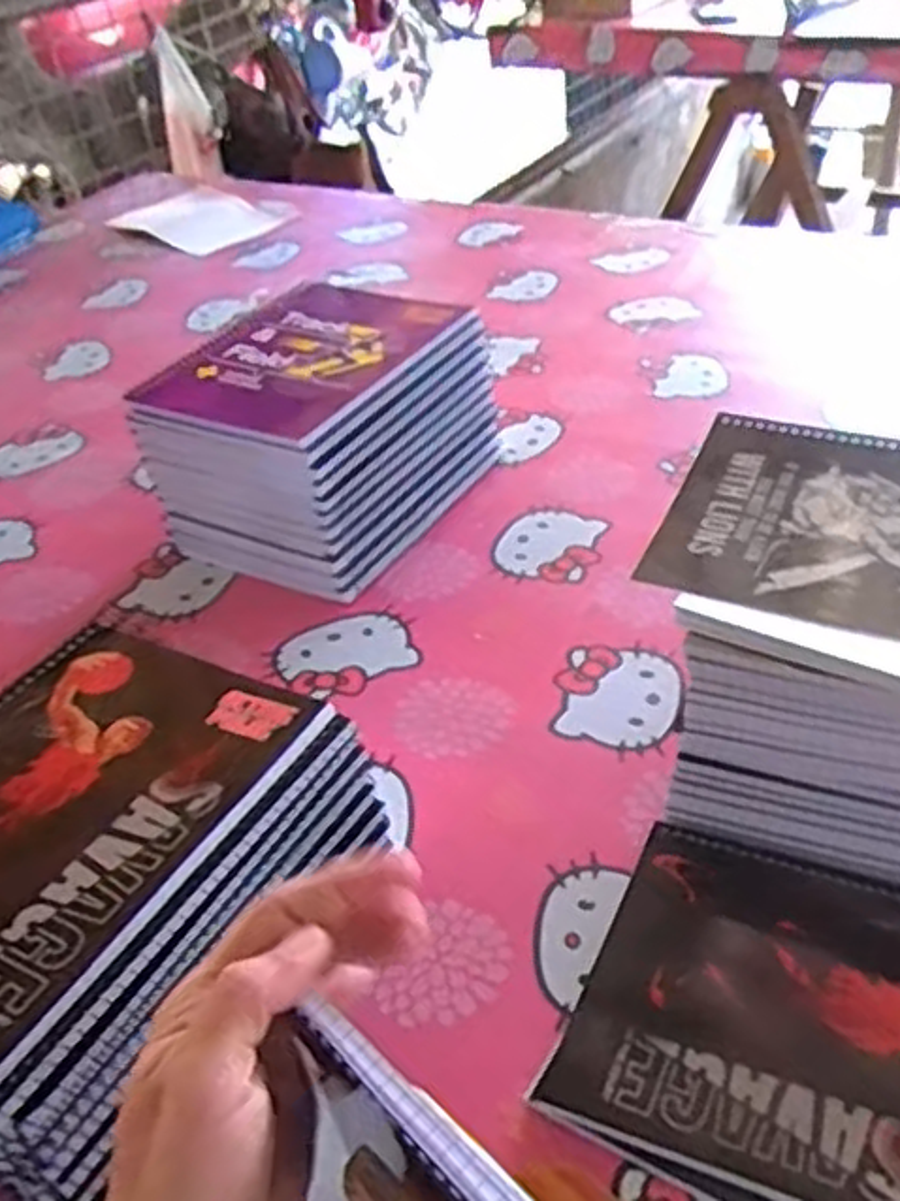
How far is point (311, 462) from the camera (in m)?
0.707
